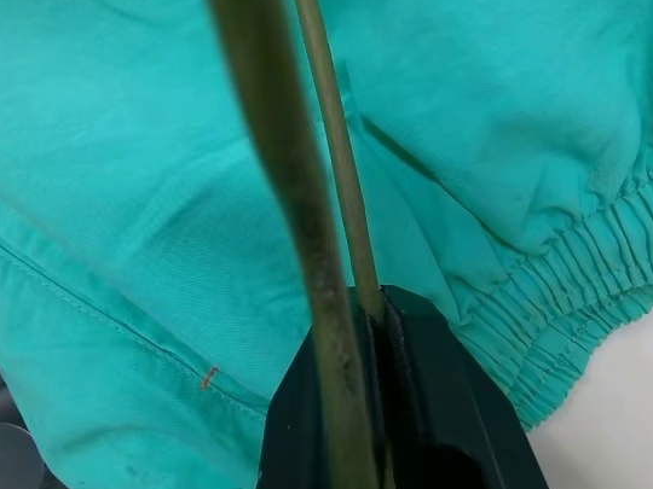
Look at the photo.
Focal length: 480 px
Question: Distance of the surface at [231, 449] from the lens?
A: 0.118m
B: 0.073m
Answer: A

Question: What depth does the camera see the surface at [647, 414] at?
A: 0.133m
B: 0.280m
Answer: A

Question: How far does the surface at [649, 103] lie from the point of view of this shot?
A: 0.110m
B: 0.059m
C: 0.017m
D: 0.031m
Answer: A

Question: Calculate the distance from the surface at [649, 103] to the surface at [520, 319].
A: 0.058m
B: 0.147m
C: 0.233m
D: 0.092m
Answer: A

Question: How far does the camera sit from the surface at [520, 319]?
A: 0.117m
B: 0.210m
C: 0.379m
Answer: A

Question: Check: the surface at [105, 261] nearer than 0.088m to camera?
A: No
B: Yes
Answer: A

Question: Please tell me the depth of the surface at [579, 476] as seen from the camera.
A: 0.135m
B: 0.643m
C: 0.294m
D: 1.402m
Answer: A

